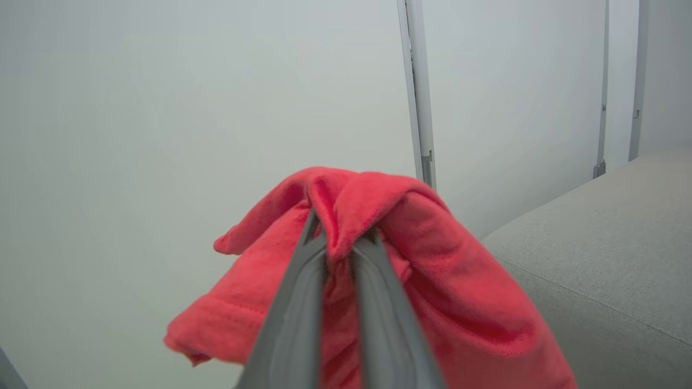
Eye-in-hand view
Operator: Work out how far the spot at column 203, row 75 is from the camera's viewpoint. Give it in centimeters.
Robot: about 49.2 centimeters
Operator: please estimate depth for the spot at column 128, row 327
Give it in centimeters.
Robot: about 50.8 centimeters
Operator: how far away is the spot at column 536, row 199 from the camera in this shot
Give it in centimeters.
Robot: about 107.6 centimeters
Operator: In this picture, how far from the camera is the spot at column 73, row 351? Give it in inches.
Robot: about 18.5 inches
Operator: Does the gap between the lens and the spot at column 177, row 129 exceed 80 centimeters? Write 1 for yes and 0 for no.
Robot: 0
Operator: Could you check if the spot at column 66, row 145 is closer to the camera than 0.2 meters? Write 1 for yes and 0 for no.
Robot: 0
